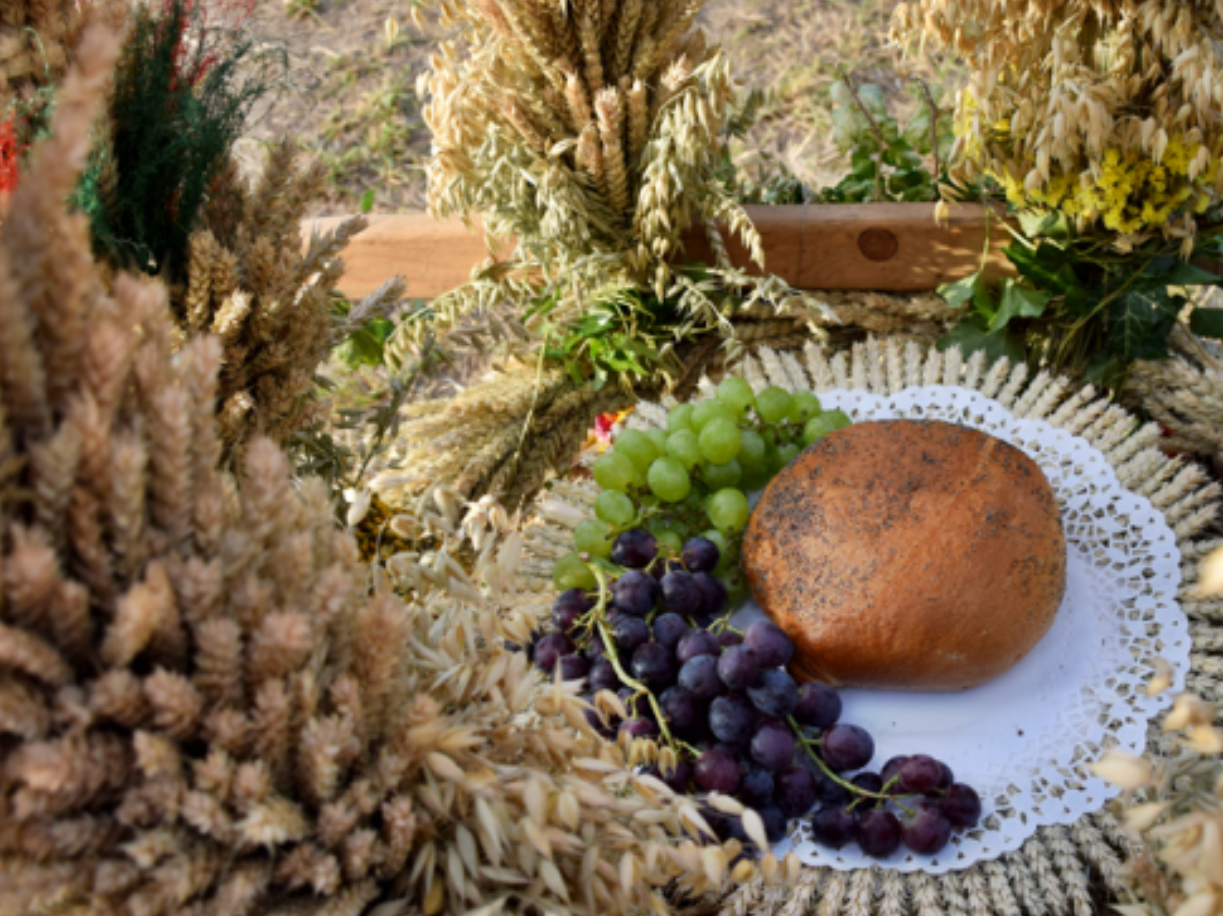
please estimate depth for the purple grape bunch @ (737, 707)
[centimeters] Approximately 59.9 centimeters.
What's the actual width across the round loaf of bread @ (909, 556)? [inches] 6.2 inches wide.
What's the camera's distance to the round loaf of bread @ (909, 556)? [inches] Roughly 25.0 inches from the viewpoint.
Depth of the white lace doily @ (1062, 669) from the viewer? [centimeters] That's 66.4 centimeters.
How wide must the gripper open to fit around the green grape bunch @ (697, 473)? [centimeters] Close to 10.2 centimeters.
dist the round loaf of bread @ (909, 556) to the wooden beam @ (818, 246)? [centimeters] It's about 30.4 centimeters.
